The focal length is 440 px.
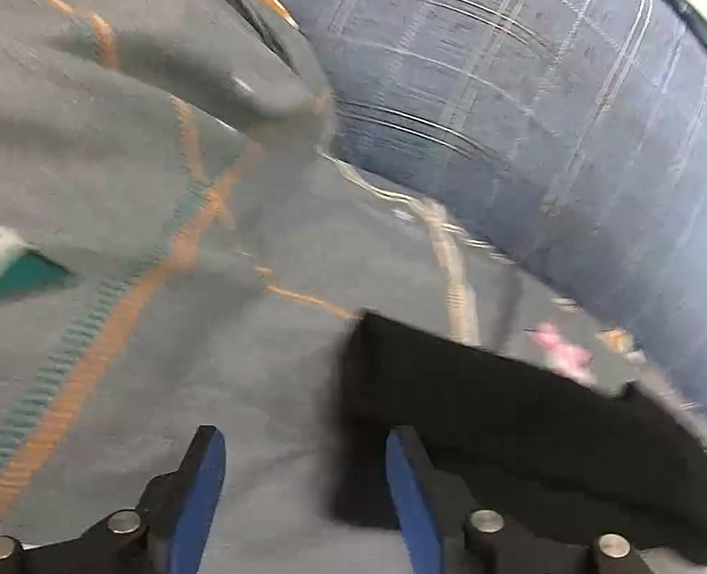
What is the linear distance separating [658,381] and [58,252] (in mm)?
733

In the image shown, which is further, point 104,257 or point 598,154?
point 598,154

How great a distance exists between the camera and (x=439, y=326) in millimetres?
326

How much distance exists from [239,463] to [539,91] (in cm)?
47.6

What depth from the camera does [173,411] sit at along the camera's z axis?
16.8 cm

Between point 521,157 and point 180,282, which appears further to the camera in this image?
point 521,157

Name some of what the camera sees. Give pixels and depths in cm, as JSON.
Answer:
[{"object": "big blue plaid pillow", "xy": [545, 78], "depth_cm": 42.8}, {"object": "grey patterned bedspread", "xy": [82, 184], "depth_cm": 13.4}]

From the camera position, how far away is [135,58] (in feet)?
0.518

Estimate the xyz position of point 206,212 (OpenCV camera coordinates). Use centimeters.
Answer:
(-7.4, -3.9, 21.2)

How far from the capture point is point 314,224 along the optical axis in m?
0.339

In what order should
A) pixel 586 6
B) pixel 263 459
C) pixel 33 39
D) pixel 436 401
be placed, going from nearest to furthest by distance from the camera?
pixel 33 39 → pixel 263 459 → pixel 436 401 → pixel 586 6

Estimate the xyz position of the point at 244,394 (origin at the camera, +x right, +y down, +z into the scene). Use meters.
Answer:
(-0.053, 0.053, 0.206)

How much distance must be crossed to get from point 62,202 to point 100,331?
0.154 feet

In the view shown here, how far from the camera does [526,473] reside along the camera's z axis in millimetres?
246

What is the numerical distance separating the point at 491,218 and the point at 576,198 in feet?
0.377

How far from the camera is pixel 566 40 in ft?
1.351

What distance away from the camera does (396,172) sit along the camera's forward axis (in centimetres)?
48.4

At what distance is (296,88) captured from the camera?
0.299m
